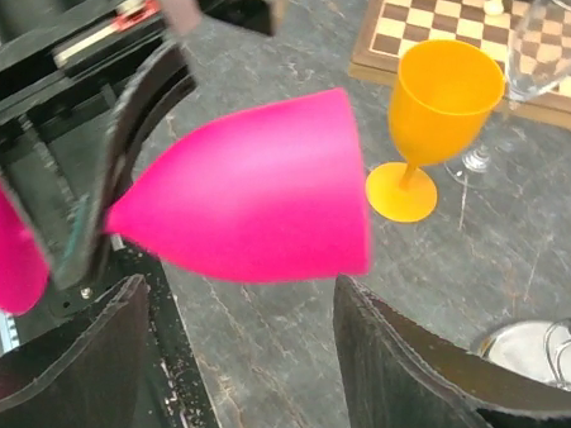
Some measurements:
Q1. Judging from the image, how far is point (522,217) from point (87,96)? Use meters. Roughly is fine.
A1. 0.47

Q2. Guess how far point (329,25) is from the lens. Use meters. Roughly is fine.
A2. 0.71

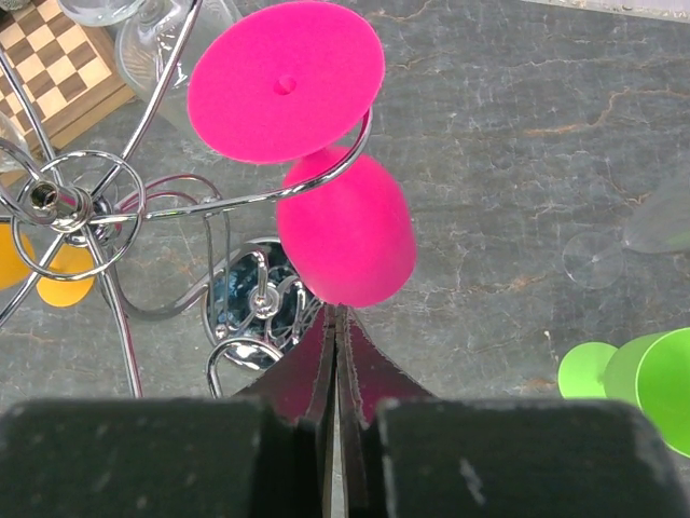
Q3. Judging from the image, how far is point (483,95) from point (384,395)? Use meters. Roughly is fine.
A3. 0.52

Q4. Guess how far point (492,387) is from the lens. Use meters. Roughly is fine.
A4. 0.46

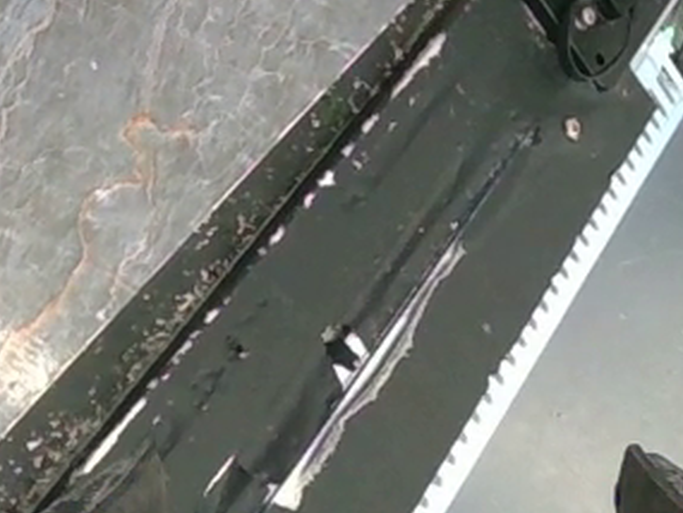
Q5. Judging from the image, how far is point (77,140) from point (70,379)? Use meters. Roughly is fine.
A5. 0.08

Q6. Guess how far point (327,20) is from the lens. Use meters. Roughly is fine.
A6. 0.42

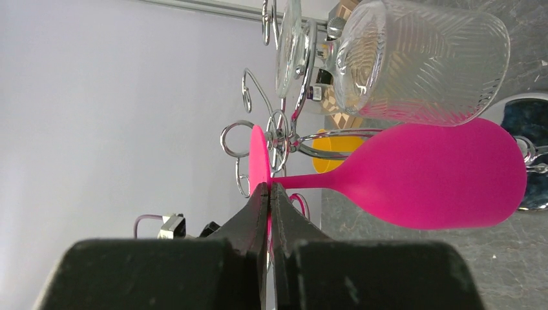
Q7. Judging from the image, how far is point (223,62) from point (136,201)? Use meters. Roughly is fine.
A7. 0.49

Q8. Guess how far point (136,201) is from the lens. Use meters. Roughly is fine.
A8. 0.81

